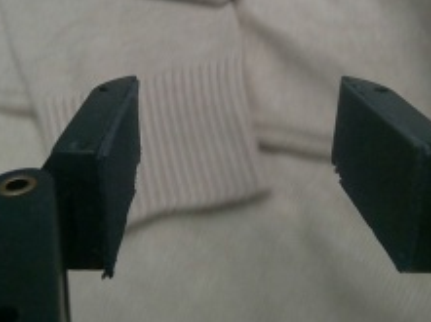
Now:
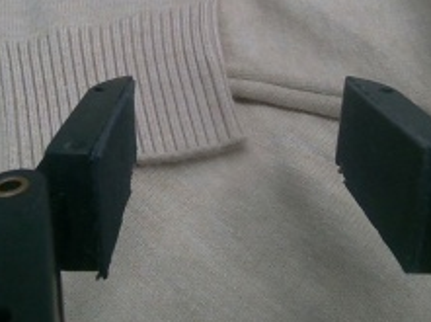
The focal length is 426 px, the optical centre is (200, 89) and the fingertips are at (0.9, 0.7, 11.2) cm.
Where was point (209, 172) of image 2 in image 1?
[239, 219]
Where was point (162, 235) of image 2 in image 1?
[198, 276]
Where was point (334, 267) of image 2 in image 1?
[356, 309]
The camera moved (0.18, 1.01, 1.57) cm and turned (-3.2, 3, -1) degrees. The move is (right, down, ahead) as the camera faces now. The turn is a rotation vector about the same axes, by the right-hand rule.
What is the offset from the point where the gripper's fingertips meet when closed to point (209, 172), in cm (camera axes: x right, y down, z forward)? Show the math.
In image 1: (239, 219)
Lens distortion: small
With the camera's turn undone = (239, 219) rotated by (3.2, -3, 1) degrees = (214, 193)
Parallax in y = 193 - 172 = 21 px
Pixels from centre = 193 - 89 = 104 px
Depth = (focal length * move down - pixels from centre * move ahead) / parallax = (426 * 1.01 - 104 * 1.57) / 21 = (430.26 - 163.28) / 21 = 266.98 / 21 = 12.7 cm
Right of the camera = (x - centre x) * depth / focal length = (209 - 200) * 12.7 / 426 = 0.3 cm
Down from the camera = (y - centre y) * depth / focal length = (172 - 89) * 12.7 / 426 = 2.5 cm
Offset = (right, down, depth) - fingertips = (0.3, 2.5, 12.7) - (0.9, 0.7, 11.2) = (-0.6, 1.8, 1.5) cm
Between the fingers? no
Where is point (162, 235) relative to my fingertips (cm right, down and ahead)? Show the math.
In image 1: (198, 276)
Lens distortion: small, but the parallax is too slight for a reliable depth
Estimated depth: about 12.3 cm
Right of the camera = (x - centre x) * depth / focal length = (162 - 200) * 12.3 / 426 = -1.1 cm
Down from the camera = (y - centre y) * depth / focal length = (235 - 89) * 12.3 / 426 = 4.2 cm
Offset = (right, down, depth) - fingertips = (-1.1, 4.2, 12.3) - (0.9, 0.7, 11.2) = (-2.0, 3.5, 1.1) cm
Between the fingers? no
